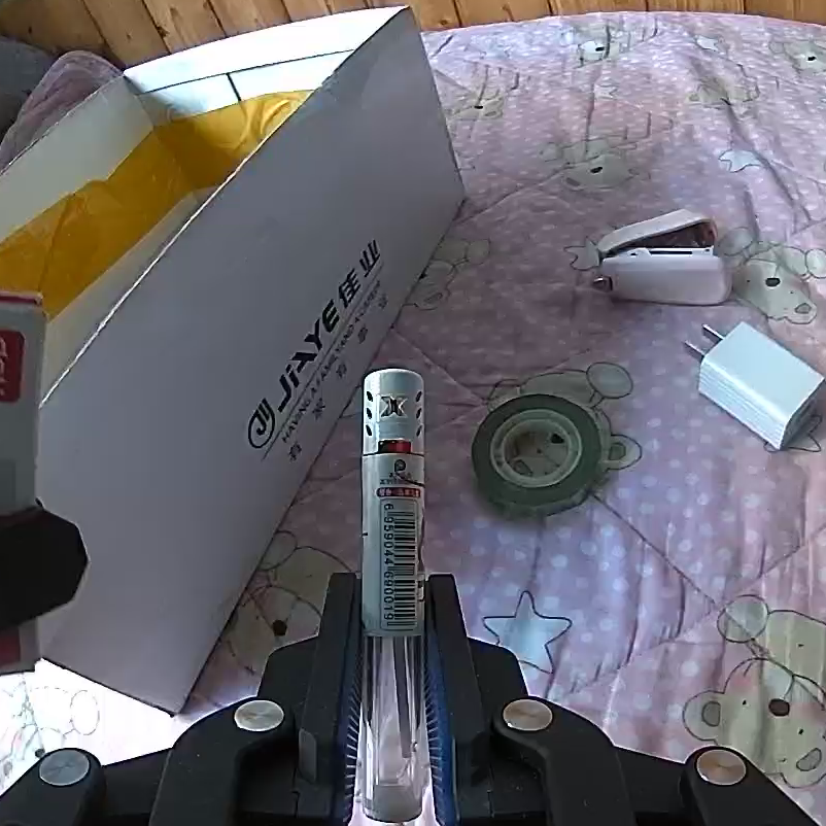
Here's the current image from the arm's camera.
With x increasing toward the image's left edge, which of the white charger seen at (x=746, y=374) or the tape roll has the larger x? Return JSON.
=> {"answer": "the tape roll"}
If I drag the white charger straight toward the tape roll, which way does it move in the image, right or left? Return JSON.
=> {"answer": "left"}
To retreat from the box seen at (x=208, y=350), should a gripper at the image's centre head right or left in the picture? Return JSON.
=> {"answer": "right"}
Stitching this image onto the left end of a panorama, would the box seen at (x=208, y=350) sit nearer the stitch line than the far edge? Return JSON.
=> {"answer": "no"}
